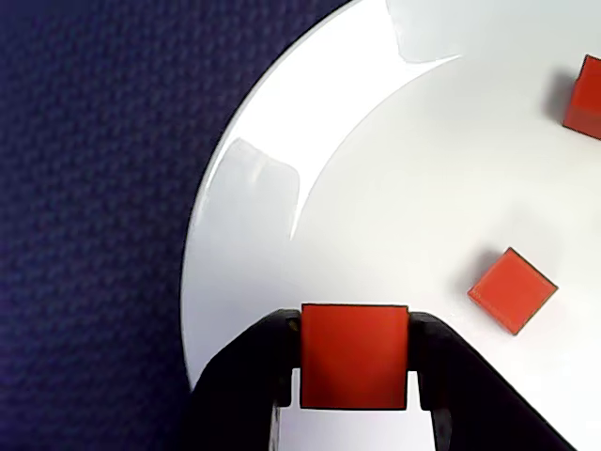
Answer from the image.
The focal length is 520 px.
Measured in 3D, the distance from the point at (200,246) to the point at (386,112) is 93 millimeters.
The image puts the plate at (375,170) at a depth of 210 millimeters.
The z-distance from the camera to the point at (101,194) is 198 millimeters.
From where the picture was taken, the point at (444,279) is about 199 millimeters away.
